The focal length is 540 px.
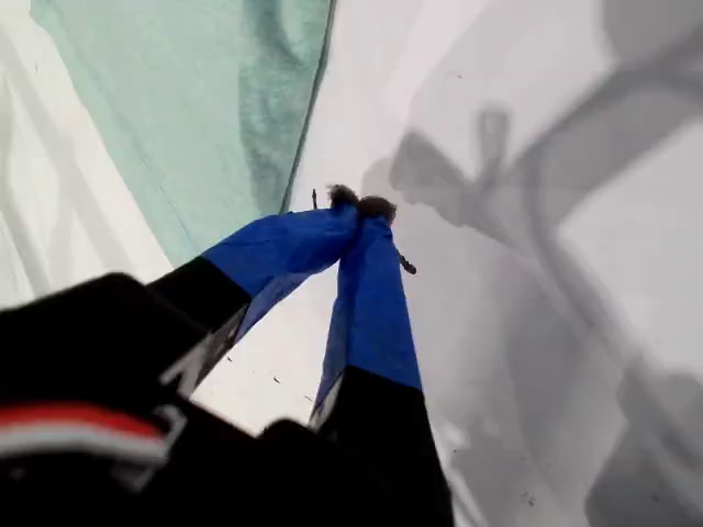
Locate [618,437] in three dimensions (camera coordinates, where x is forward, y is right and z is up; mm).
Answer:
(155, 77, -50)

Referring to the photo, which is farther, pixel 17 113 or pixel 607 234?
pixel 17 113

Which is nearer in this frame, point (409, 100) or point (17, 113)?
point (409, 100)

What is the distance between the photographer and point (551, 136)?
0.496ft

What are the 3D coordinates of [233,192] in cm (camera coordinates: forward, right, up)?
(25.0, -5.3, 3.3)

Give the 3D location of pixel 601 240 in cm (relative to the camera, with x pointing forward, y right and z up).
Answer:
(14.8, 6.9, 0.6)

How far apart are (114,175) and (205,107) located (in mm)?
110

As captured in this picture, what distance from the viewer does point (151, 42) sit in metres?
0.269

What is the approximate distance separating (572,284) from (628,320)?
17 millimetres

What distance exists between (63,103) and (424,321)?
11.77 inches

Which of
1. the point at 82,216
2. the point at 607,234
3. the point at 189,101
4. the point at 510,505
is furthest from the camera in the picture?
the point at 82,216

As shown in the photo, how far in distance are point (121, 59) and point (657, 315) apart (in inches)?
11.08

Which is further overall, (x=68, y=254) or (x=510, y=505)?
(x=68, y=254)

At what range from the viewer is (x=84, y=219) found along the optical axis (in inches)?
14.62

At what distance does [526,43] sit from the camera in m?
0.151

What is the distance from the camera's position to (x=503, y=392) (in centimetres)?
17.7

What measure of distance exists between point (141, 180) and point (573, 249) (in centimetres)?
24.1

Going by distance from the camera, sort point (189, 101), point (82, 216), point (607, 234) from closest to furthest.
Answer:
point (607, 234), point (189, 101), point (82, 216)

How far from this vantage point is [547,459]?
171mm

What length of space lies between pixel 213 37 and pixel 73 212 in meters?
0.208

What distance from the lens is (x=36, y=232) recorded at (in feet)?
1.434

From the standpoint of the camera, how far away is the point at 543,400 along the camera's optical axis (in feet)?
0.552

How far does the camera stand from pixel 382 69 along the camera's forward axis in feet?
0.606
